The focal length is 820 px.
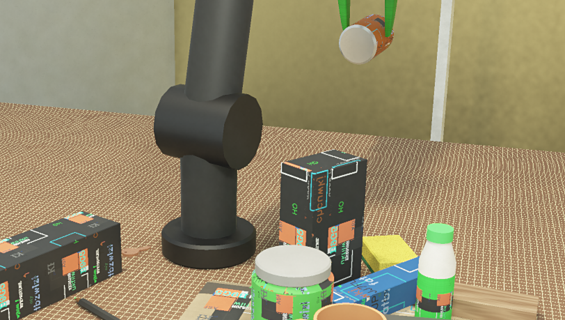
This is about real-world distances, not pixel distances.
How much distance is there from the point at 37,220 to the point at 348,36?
638mm

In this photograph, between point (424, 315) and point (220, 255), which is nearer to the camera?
point (424, 315)

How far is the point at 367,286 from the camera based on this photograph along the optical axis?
999mm

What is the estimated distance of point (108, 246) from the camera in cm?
107.9

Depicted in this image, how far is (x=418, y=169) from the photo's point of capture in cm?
158.3

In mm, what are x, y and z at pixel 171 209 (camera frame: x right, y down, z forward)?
(-181, 81, 1344)

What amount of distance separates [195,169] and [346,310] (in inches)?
14.16

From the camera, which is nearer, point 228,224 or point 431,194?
point 228,224

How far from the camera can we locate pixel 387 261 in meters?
1.09

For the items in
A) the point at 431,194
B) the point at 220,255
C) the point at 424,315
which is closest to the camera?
the point at 424,315

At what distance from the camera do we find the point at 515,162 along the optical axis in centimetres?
164.8

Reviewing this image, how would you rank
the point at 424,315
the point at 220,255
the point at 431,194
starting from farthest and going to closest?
the point at 431,194
the point at 220,255
the point at 424,315

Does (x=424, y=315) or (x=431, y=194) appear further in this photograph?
(x=431, y=194)

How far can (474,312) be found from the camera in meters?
1.00

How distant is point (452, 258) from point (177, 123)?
15.86 inches

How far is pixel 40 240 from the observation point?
1.03m

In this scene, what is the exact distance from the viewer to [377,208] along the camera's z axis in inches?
53.96

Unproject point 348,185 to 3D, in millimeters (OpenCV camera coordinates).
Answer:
(82, 32, 1017)

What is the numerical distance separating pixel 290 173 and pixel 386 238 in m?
0.23

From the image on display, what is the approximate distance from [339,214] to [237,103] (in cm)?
20.1

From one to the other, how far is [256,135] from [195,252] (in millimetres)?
180

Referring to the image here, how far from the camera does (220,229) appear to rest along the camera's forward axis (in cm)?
113.9

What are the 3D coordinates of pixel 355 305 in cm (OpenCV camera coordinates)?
(7.4, 14.7, 83.3)
